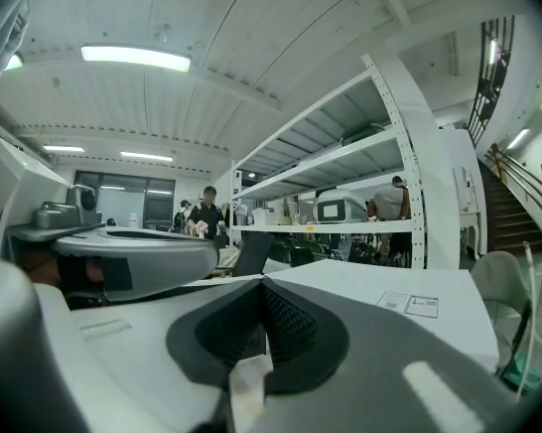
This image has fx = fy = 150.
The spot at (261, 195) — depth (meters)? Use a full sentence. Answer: The distance between the lens and the spot at (261, 195) is 1.855 meters.
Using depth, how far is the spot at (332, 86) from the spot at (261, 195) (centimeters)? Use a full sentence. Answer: The 3D distance between the spot at (332, 86) and the spot at (261, 195) comes to 161.1 centimeters.
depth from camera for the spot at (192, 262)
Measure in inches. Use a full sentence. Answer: Looking through the camera, the spot at (192, 262) is about 3.3 inches away.
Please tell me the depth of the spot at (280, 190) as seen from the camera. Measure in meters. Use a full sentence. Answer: The distance between the lens and the spot at (280, 190) is 1.636 meters.
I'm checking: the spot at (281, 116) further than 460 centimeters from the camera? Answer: No
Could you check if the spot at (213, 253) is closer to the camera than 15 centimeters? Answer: Yes
